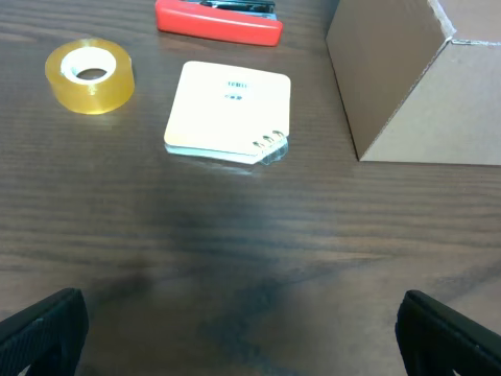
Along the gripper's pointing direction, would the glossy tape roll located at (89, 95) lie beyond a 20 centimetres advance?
No

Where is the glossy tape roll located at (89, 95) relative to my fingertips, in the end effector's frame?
Go 9.8 centimetres left, 2.9 centimetres up and 15.5 centimetres forward.

